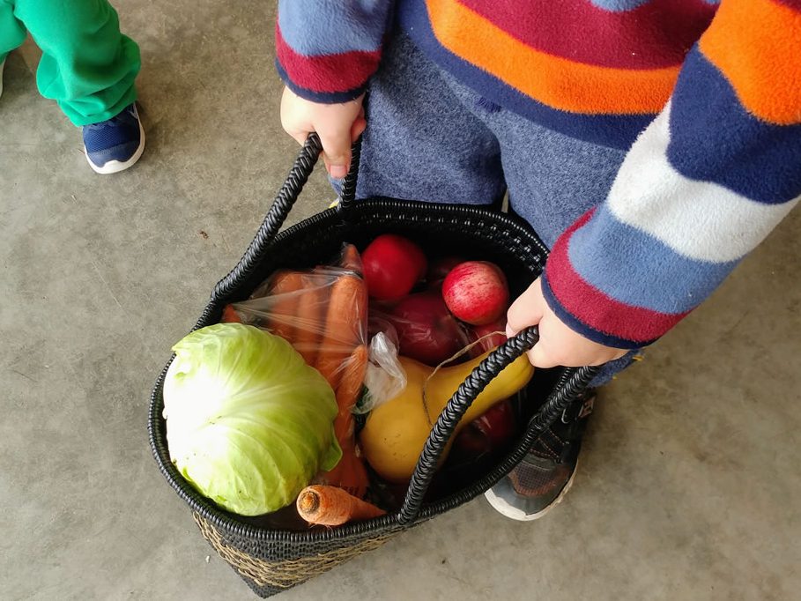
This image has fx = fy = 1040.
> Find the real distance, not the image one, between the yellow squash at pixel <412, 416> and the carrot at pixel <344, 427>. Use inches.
2.7 inches
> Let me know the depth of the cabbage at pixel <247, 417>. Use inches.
36.1 inches
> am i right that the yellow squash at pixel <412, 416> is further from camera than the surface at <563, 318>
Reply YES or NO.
YES
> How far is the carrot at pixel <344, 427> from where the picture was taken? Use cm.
102.2 centimeters
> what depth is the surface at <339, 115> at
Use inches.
36.0 inches
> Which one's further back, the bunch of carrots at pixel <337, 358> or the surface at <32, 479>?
the surface at <32, 479>
